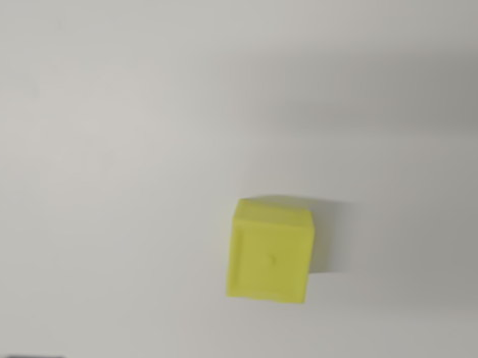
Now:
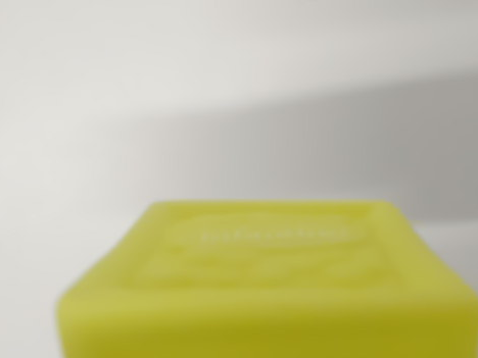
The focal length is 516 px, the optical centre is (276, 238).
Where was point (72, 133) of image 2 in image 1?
[153, 181]
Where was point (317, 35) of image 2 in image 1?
[305, 147]
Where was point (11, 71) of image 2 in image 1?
[123, 142]
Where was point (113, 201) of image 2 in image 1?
[171, 224]
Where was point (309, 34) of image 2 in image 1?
[301, 145]
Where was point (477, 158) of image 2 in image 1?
[390, 227]
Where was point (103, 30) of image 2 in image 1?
[182, 127]
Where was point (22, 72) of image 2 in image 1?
[130, 144]
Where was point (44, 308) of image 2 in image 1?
[117, 283]
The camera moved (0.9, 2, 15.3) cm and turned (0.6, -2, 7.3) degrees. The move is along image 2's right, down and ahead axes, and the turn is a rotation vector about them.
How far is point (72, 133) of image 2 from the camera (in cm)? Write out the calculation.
Match in image 1: (153, 181)
Lens distortion: small
Without the rotation = (153, 181) rotated by (-0.6, 2, -7.3) degrees = (166, 202)
Disparity in x = 166 − 72 = 94 px
Pixels from centre = 166 − 276 = -110 px
Depth = (focal length × move right − pixels from centre × move ahead) / disparity = (516 × 0.9 − (-110) × 15.3) / 94 = (464.4 − (-1683)) / 94 = 2147.4 / 94 = 22.8 cm
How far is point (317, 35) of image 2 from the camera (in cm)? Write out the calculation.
Match in image 1: (305, 147)
Lens distortion: small
Without the rotation = (305, 147) rotated by (-0.6, 2, -7.3) degrees = (312, 148)
Disparity in y = 148 − 35 = 113 px
Pixels from centre = 148 − 238 = -90 px
Depth = (focal length × move down − pixels from centre × move ahead) / disparity = (516 × 2 − (-90) × 15.3) / 113 = (1032 − (-1377)) / 113 = 2409 / 113 = 21.3 cm
